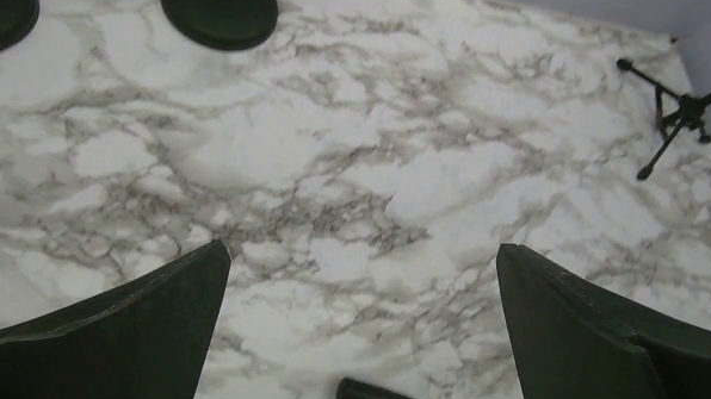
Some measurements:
In the gripper's forward direction, the gap from the tips to the stand at 218,1 measures 34.6 cm.
